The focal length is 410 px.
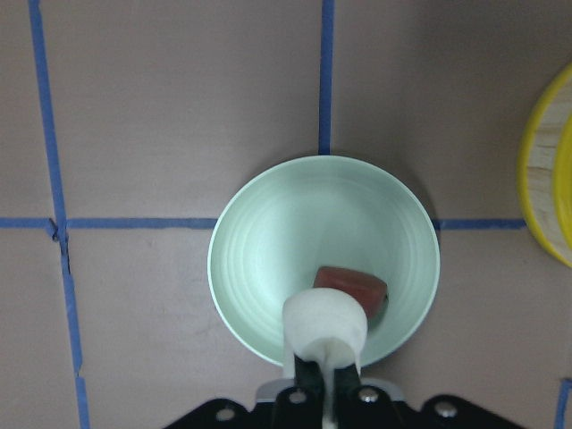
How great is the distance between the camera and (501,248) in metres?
0.377

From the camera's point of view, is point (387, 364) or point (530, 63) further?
point (387, 364)

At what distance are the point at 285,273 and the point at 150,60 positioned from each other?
219mm

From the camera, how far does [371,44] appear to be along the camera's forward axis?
34.3cm

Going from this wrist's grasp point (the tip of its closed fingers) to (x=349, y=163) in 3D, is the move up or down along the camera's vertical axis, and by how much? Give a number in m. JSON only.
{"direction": "up", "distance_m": 0.101}

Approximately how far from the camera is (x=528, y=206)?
0.355 metres

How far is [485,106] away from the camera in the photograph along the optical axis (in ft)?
1.153

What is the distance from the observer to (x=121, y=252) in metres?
0.383

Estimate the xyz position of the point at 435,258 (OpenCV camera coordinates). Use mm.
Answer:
(126, 36, 355)

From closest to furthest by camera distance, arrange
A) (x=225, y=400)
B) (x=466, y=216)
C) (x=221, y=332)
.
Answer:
(x=225, y=400) → (x=466, y=216) → (x=221, y=332)

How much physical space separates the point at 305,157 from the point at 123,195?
167mm

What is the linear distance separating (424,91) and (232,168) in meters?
0.176

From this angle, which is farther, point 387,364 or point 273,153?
point 387,364

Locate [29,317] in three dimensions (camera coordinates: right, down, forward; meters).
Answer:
(-0.249, 0.098, 0.397)

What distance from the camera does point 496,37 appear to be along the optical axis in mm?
340

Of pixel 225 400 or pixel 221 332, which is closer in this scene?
pixel 225 400

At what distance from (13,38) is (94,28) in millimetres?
69

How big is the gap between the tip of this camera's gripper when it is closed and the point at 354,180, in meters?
0.218

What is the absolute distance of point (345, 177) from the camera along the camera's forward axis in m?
0.354

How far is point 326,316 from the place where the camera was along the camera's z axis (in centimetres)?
17.3

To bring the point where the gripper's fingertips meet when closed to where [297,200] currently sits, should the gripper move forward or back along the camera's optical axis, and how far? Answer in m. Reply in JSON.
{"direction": "forward", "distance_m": 0.205}

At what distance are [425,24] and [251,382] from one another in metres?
0.361

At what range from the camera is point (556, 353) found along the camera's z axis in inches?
15.62

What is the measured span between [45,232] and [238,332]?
0.655ft

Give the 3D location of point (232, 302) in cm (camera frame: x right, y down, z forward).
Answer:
(-5.0, 7.8, 37.6)

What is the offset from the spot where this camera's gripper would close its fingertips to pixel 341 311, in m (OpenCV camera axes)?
(0.010, -0.017, 0.017)

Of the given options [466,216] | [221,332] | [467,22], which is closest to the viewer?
[467,22]
